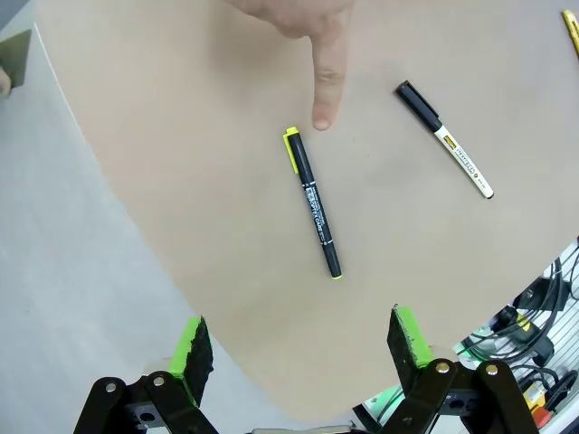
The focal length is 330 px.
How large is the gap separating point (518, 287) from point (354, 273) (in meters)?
0.20

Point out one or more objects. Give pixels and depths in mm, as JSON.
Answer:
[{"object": "thin black pen", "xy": [313, 201], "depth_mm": 266}]

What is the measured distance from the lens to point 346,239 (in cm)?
28.1

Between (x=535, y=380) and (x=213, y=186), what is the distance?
2.242 feet

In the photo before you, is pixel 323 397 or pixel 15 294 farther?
pixel 15 294

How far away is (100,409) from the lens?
0.08 m

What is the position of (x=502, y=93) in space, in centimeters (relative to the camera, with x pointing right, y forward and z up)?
(21.6, 26.3, 12.8)

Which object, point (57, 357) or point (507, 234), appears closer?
point (507, 234)

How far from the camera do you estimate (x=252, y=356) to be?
297mm

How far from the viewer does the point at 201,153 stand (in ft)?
0.87

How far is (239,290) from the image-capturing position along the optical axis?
0.936ft

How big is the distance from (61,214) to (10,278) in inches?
20.51

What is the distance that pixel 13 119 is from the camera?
104.3 cm

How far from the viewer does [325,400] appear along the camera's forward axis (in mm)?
309

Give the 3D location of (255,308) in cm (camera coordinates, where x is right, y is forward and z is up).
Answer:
(-3.0, 28.9, -8.0)

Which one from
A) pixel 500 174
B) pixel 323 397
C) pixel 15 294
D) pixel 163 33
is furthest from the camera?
pixel 15 294

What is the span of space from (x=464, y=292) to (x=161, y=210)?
0.994ft

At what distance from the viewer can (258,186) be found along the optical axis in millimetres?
271
